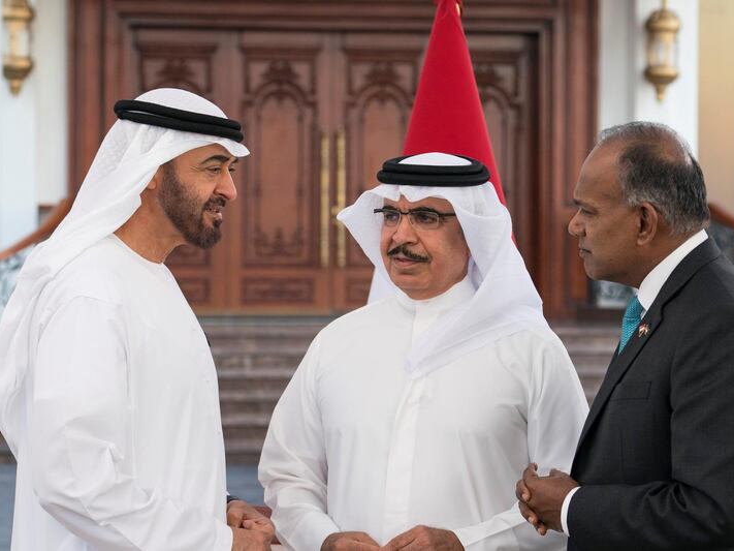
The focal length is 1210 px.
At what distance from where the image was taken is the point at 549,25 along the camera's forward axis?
9541mm

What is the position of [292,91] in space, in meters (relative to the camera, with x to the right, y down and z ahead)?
(-0.59, -1.47, 9.65)

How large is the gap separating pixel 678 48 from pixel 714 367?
759cm

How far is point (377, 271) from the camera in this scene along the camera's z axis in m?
3.47

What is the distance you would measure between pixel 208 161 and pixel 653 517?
1195 millimetres

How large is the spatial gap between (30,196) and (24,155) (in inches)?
12.5

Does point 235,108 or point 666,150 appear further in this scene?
point 235,108

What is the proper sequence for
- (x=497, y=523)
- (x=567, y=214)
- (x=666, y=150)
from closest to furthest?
(x=666, y=150) < (x=497, y=523) < (x=567, y=214)

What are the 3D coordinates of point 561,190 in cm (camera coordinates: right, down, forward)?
(152, -66, 945)

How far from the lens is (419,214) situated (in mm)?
3016

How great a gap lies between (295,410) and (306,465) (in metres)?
0.14

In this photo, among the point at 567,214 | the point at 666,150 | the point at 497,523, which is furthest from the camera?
the point at 567,214

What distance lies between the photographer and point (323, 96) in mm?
9644

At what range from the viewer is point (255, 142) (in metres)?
9.64

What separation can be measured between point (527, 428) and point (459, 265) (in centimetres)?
45

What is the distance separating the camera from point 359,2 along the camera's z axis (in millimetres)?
9462

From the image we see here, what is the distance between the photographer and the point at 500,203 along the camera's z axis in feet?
10.4

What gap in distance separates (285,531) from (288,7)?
706 cm

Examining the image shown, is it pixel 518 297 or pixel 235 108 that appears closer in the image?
pixel 518 297

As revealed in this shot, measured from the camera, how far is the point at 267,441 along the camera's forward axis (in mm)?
3046

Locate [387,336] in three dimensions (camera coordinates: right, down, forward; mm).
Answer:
(53, 156, 3088)

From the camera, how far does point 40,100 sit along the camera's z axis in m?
9.31
